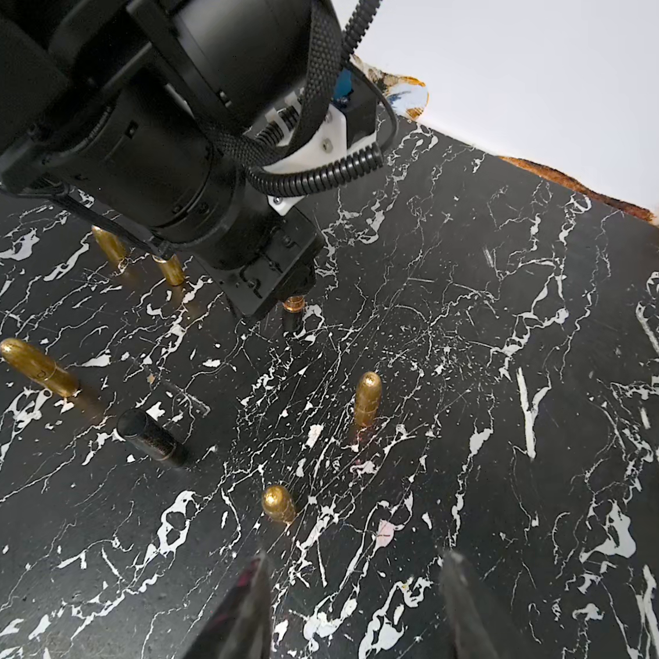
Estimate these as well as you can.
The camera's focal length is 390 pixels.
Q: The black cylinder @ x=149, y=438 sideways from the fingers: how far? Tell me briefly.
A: 140 mm to the left.
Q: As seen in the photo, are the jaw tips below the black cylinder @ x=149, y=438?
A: Yes.
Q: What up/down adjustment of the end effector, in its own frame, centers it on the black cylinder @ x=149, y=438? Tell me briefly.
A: It's 75 mm down.
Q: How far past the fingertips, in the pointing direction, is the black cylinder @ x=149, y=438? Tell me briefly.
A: 144 mm forward.
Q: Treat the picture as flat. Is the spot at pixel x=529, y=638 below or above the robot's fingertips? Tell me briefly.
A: In the picture, the spot at pixel x=529, y=638 is below the robot's fingertips.
